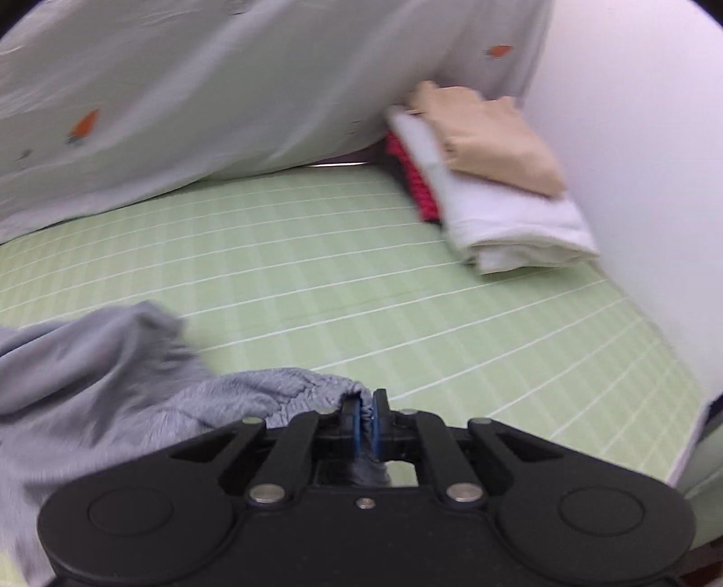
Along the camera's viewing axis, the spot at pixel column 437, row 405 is 0.26 metres out.
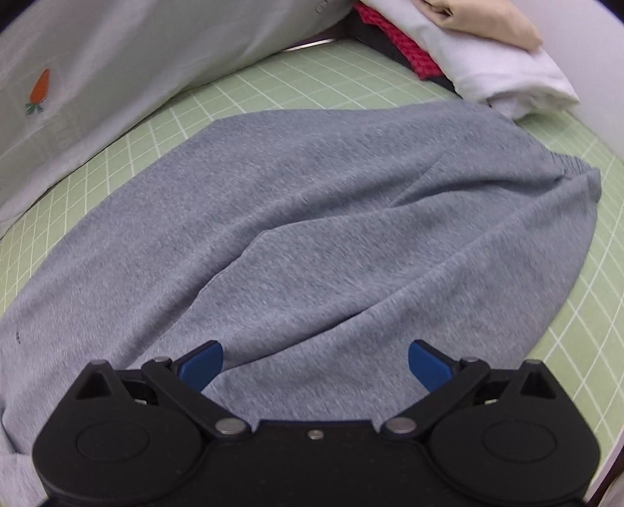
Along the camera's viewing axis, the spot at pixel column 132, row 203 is 0.24 metres out.
